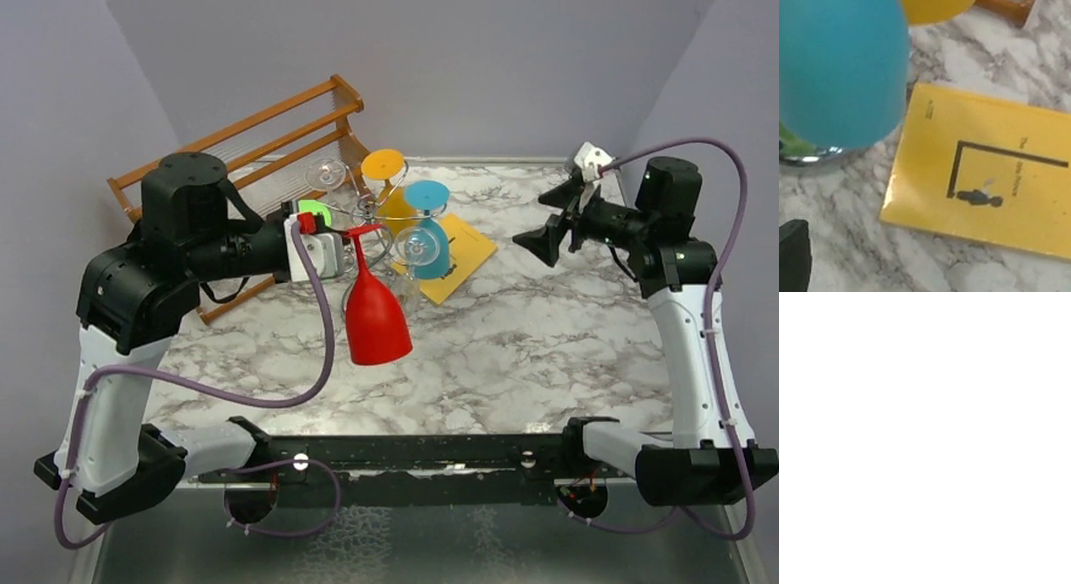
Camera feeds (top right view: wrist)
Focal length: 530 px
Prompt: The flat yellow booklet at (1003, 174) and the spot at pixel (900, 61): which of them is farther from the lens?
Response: The flat yellow booklet at (1003, 174) is further.

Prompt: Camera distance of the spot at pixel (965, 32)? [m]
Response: 0.58 m from the camera.

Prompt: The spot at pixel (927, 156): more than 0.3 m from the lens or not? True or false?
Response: True.

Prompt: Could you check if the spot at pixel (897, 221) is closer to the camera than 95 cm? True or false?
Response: True.

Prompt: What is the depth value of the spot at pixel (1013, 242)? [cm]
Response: 47 cm or so.

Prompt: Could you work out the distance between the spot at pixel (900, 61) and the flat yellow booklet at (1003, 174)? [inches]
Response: About 9 in.

